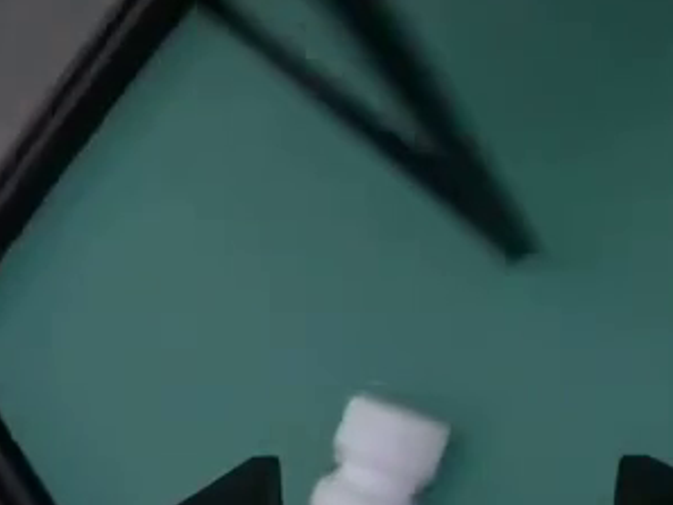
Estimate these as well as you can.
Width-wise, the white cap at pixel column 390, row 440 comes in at 20 mm.
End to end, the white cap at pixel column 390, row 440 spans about 33 mm.
